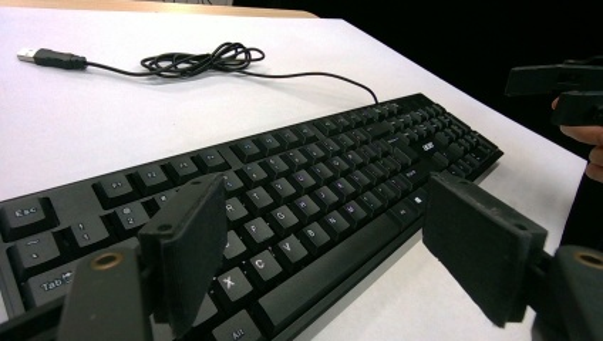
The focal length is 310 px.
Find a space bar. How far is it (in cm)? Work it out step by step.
Location: (289, 300)
Opposite edges: (317, 259), (336, 284)
Apparent span = √((336 - 317)² + (284 - 259)²) = 31 px
Physical span ≈ 1.6 cm
Distance = focal length · physical span / apparent span = 310 · 1.6 / 31 = 16.0 cm
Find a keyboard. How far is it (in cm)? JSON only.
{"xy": [324, 176], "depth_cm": 21.8}
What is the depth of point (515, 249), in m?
0.067
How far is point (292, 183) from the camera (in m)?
0.207
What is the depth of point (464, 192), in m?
0.085
